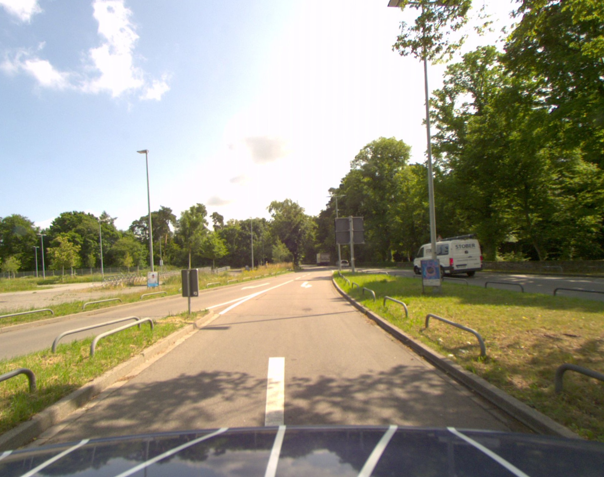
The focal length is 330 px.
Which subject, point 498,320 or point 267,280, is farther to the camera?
point 267,280

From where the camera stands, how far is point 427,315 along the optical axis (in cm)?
813

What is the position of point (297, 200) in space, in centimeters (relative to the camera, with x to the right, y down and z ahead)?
(-113, -747, 6585)

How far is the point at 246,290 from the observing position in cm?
1901

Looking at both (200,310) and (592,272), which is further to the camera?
(592,272)

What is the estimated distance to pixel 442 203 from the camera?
35.2 m

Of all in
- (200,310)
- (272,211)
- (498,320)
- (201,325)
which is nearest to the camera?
(498,320)

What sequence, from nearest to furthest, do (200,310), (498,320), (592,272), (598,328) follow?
(598,328), (498,320), (200,310), (592,272)

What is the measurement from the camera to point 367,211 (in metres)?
63.6

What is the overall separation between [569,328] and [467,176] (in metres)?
24.4

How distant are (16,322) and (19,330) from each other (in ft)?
4.46

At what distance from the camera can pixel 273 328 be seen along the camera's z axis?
794 cm

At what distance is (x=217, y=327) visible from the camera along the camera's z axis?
8132 mm

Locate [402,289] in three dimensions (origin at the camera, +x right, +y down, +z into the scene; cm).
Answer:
(400, 209, 1341)

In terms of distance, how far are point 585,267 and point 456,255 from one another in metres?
8.51

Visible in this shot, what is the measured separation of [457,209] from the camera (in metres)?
34.7

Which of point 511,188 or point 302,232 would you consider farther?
point 302,232

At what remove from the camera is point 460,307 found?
9.09m

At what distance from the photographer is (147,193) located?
19.4 m

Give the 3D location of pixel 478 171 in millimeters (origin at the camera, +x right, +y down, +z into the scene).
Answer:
(14304, -5377, 28347)

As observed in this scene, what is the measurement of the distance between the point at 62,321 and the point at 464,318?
11709 mm

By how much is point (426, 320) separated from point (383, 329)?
3.38 feet

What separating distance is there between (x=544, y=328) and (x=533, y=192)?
23.1 m
